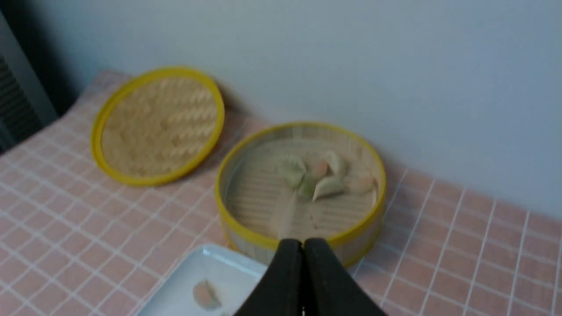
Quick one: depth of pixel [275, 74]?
about 72.3 centimetres
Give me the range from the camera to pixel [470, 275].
about 54.0 centimetres
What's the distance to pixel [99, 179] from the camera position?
about 71.7 centimetres
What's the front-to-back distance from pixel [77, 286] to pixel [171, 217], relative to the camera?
about 8.4 centimetres
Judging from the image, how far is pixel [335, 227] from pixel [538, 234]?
about 29.7 centimetres
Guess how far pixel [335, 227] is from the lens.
about 57.5 centimetres
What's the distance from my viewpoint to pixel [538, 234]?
about 58.2 centimetres
